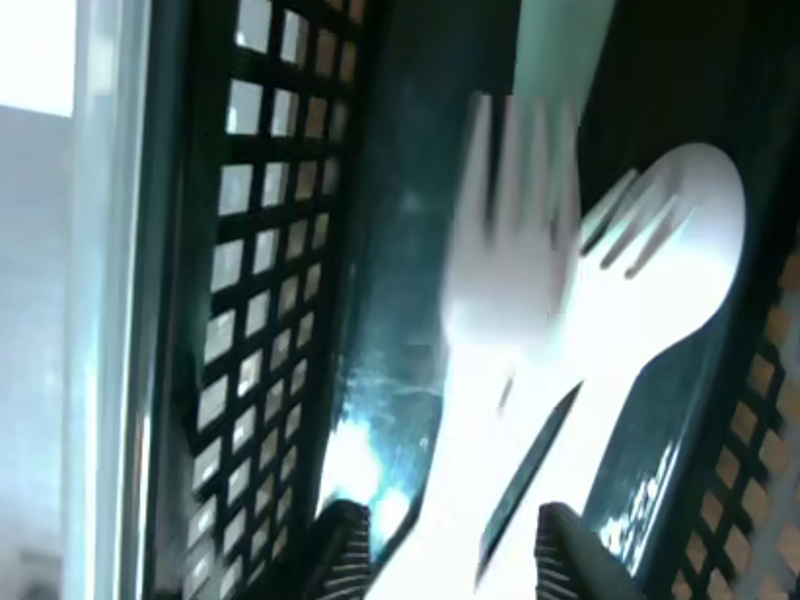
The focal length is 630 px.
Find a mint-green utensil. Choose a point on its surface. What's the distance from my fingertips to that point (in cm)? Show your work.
Where the fingertips would meet: pixel (446, 551), depth ≈ 9.5 cm
Mint-green utensil: pixel (567, 18), depth ≈ 14.1 cm
Ahead = object depth - fingertip depth = 14.1 - 9.5 = 4.6 cm
Right of the fingertips ≈ 2.7 cm
Down from the fingertips ≈ -10.2 cm
Straight-line distance = sqrt(ahead^2 + right^2 + down^2) = sqrt(4.6^2 + 2.7^2 + (-10.2)^2) = 11.5 cm
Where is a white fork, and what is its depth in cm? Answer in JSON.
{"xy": [501, 203], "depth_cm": 14.8}
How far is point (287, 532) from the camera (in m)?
0.164
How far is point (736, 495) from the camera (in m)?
0.147
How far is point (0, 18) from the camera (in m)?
0.162
